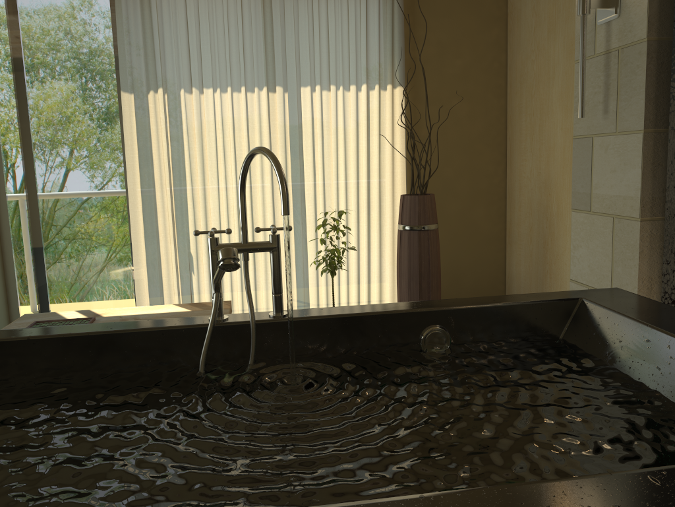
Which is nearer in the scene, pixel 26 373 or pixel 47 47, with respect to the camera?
pixel 26 373

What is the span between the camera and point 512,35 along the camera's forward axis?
3.73 meters

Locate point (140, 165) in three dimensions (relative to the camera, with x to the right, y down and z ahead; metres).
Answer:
(-1.20, -0.48, 3.57)

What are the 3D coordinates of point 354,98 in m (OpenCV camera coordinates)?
(0.11, -0.92, 3.69)

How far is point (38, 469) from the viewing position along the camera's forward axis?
1.05 metres

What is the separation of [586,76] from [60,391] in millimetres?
2188

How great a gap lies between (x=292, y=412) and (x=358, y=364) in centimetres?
32

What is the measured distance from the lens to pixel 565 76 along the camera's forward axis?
313 cm

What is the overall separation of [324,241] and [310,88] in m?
1.10

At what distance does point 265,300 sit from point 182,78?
146 cm

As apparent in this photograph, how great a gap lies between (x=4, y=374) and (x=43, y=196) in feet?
8.22

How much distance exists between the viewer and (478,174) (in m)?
3.90

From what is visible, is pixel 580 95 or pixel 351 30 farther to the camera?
pixel 351 30

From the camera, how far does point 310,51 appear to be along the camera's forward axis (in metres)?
3.60

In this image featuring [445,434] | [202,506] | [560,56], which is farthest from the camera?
[560,56]

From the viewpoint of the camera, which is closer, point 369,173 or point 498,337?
point 498,337

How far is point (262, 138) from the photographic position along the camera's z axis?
3635 millimetres

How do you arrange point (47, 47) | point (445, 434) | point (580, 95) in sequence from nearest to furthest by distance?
point (445, 434) → point (580, 95) → point (47, 47)

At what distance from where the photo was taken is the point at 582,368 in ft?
4.77

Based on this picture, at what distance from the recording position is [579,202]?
2465mm

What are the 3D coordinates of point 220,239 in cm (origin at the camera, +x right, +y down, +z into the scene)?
(-74, -3, 369)

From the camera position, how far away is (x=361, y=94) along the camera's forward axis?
368 cm

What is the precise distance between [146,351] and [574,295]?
1226mm
